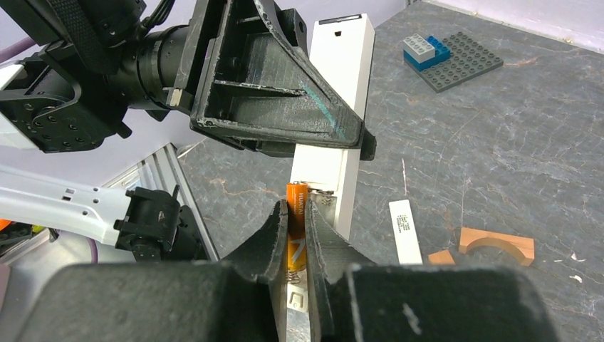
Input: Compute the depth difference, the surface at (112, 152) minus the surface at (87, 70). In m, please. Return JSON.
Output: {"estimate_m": 0.450}
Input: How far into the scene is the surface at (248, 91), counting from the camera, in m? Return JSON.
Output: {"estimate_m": 0.162}
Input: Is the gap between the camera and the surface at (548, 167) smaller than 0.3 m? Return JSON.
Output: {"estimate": false}
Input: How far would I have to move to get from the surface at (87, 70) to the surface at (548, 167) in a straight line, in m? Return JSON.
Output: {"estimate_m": 0.538}
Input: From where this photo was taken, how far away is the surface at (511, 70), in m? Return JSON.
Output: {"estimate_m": 0.542}
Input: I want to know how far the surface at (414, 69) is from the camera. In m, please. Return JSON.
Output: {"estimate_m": 0.615}
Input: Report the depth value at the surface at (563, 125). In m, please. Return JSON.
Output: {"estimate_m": 0.450}
